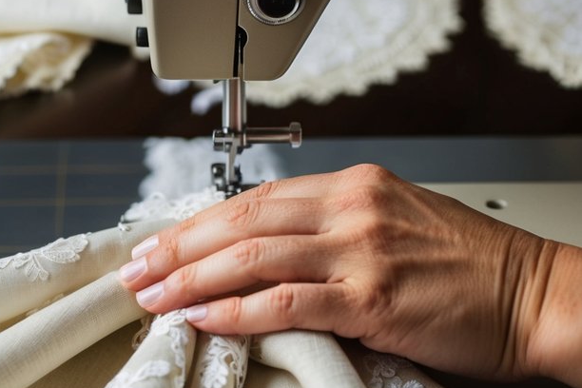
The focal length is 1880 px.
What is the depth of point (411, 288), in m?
0.695
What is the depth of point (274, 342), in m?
0.696
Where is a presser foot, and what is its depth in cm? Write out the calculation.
Pixel: (242, 138)
Edges: (227, 197), (243, 81)
Span in pixels = sqrt((243 - 227)^2 + (197 - 81)^2) = 117 px
Real span ≈ 4.9 cm
Depth = focal length * real span / span in pixels = 1880 * 4.9 / 117 = 78.7 cm
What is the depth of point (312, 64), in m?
0.976
